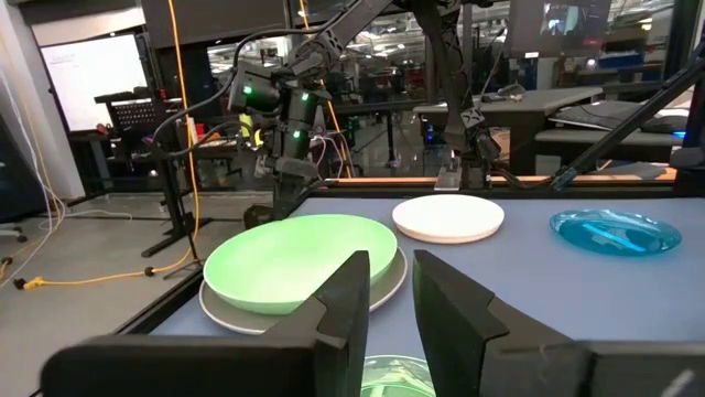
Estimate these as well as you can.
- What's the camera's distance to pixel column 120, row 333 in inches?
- About 14.7 inches
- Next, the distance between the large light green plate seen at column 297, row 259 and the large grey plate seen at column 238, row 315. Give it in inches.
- About 5.7 inches
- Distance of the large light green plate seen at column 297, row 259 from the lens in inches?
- About 20.4 inches
